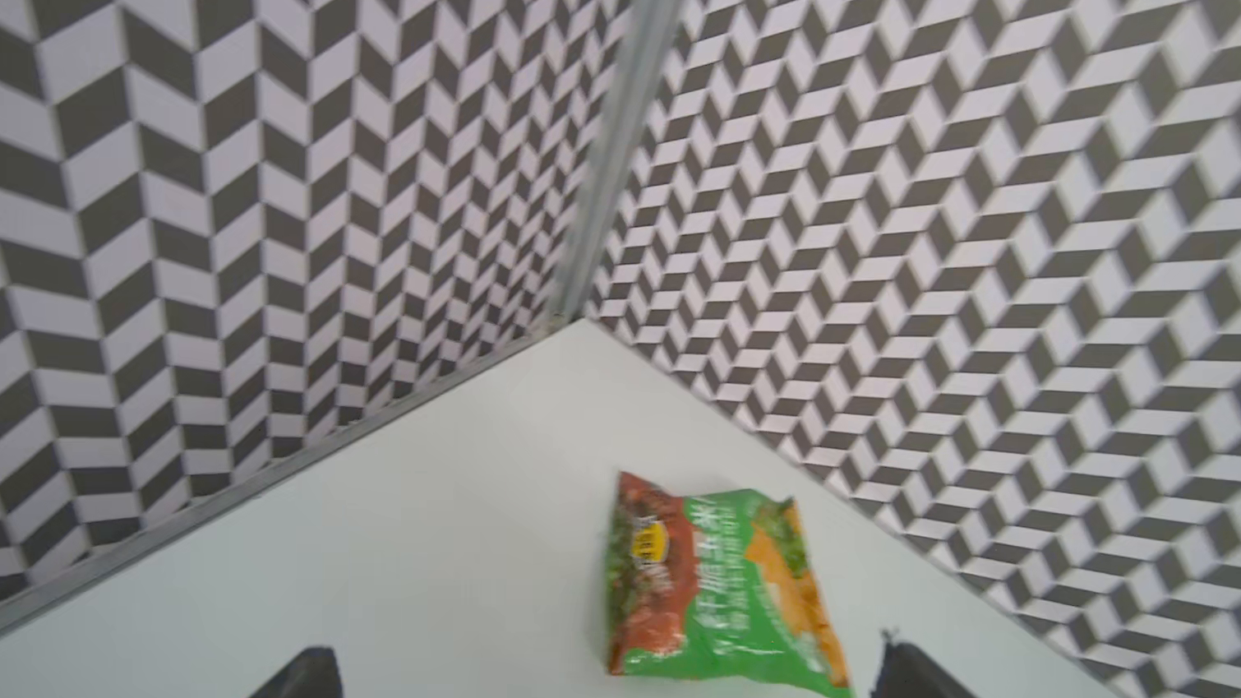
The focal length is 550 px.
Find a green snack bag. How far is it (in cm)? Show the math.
Pixel: (716, 608)
Edges: (607, 572), (818, 596)
Size in the image = √((818 - 607)² + (596 - 572)²) = 212 px
Physical size ≈ 13.3 cm
Distance = focal length × physical size / size in the image = 550 × 13.3 / 212 = 34.5 cm
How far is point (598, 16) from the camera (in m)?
0.443
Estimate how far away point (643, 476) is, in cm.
45.0
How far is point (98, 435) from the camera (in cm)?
28.0
